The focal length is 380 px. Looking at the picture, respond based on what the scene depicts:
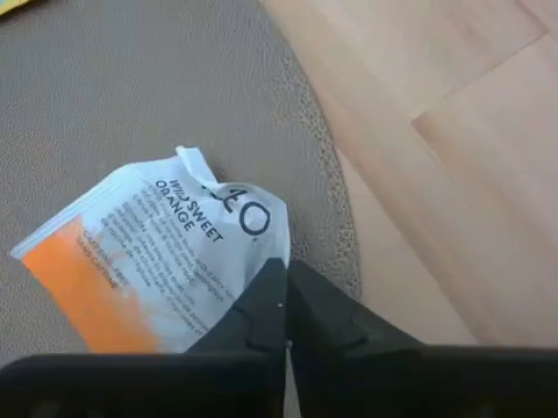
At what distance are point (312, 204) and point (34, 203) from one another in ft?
0.346

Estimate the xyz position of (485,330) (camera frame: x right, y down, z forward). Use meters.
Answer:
(0.057, 0.034, 0.109)

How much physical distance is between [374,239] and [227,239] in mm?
45

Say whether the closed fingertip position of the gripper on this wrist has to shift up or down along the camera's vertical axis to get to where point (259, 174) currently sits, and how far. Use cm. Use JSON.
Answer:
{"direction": "up", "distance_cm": 3.0}

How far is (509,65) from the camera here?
0.386ft

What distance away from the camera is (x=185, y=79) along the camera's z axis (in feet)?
0.440

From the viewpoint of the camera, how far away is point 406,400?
1.69 inches

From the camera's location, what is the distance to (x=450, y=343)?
0.362ft

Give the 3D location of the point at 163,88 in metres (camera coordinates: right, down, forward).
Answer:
(-0.042, -0.044, 0.135)

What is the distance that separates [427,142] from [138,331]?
105 millimetres

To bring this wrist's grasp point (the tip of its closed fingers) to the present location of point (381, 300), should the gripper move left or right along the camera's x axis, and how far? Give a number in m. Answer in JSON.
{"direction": "right", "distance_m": 0.028}

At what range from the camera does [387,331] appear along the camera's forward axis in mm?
67

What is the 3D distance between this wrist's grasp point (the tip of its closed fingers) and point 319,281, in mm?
21

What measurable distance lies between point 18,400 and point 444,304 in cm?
10.7

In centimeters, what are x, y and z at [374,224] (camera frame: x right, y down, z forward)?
(2.9, 0.5, 11.8)

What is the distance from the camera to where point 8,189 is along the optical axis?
14.1 centimetres

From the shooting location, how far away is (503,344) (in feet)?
0.355

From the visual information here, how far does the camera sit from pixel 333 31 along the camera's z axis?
0.128 metres

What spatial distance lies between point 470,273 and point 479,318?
0.042ft

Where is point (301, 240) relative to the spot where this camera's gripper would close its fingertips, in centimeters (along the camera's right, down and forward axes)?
(0.5, -0.9, 1.0)

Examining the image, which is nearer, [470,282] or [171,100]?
[470,282]

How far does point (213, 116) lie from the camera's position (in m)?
0.130

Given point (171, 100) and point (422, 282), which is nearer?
point (422, 282)

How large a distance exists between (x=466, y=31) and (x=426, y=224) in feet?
0.201

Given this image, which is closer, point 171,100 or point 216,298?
point 216,298
